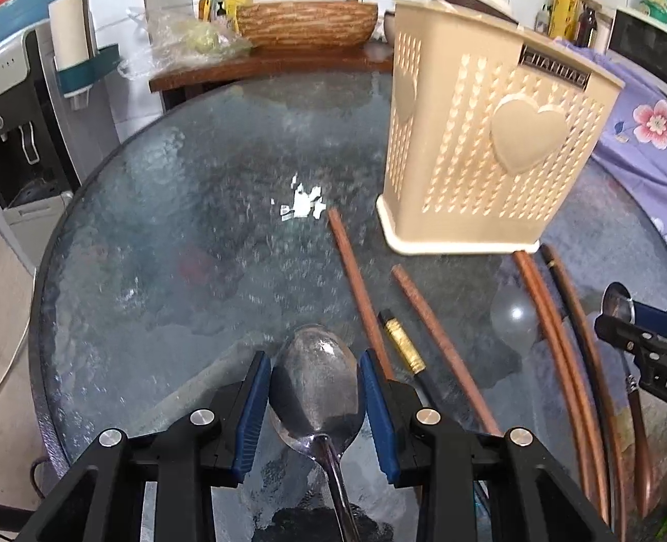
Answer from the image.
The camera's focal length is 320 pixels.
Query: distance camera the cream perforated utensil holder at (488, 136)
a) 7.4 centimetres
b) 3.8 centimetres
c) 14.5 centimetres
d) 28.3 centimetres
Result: c
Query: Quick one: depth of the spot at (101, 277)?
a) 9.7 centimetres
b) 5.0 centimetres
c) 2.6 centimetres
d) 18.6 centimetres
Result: d
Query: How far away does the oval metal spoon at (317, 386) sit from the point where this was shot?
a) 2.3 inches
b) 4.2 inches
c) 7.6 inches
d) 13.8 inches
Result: b
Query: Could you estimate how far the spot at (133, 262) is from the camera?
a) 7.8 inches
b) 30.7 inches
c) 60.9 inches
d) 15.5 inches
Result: a
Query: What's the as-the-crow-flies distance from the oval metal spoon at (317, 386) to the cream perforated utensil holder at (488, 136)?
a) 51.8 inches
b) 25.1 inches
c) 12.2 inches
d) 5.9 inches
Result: d
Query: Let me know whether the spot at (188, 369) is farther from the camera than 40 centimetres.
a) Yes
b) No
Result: b
